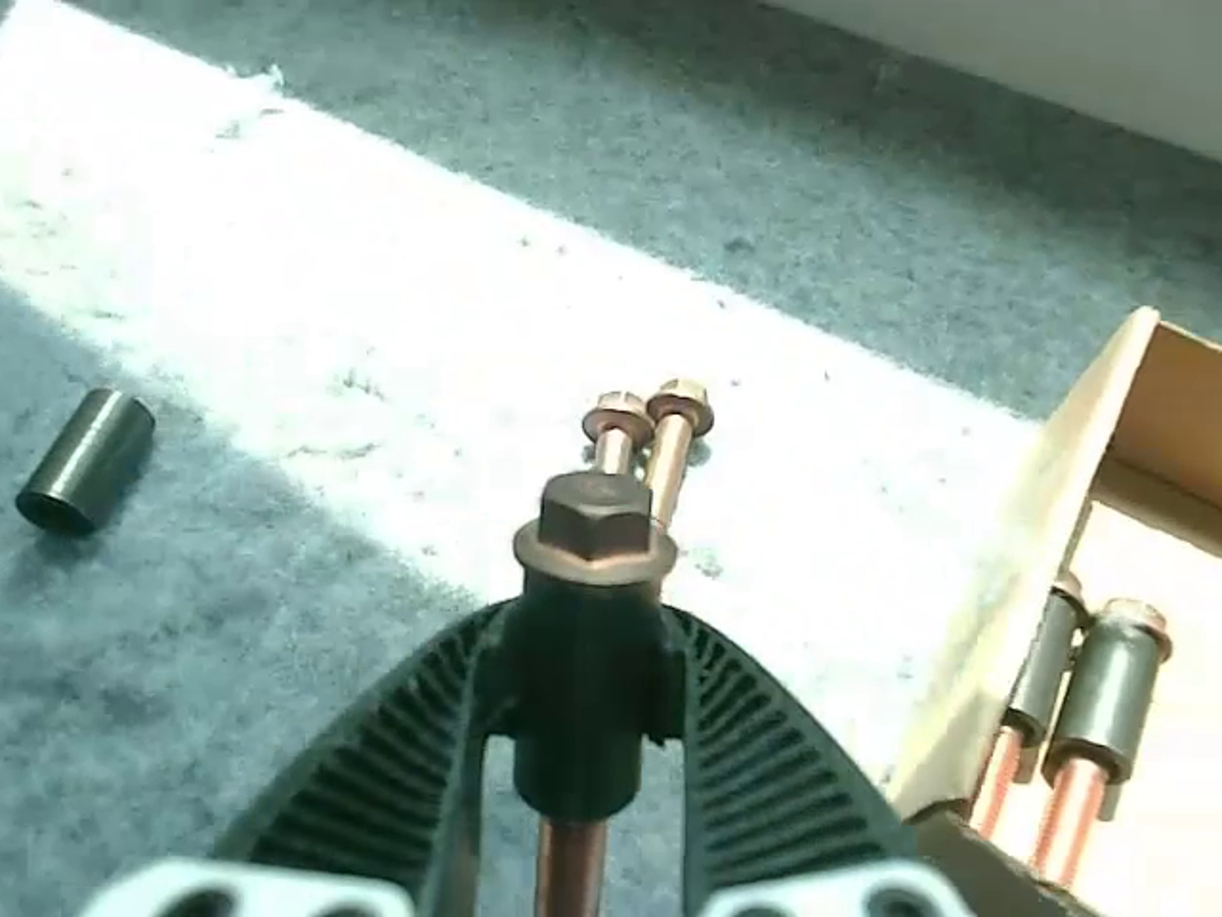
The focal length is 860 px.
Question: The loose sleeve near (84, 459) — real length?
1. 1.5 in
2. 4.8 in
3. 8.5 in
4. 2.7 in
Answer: 1

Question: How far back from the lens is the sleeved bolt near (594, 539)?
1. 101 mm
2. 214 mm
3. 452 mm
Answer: 1

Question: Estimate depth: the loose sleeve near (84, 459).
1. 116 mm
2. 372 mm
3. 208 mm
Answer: 3

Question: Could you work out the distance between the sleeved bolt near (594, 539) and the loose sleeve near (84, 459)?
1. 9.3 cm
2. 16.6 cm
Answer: 2

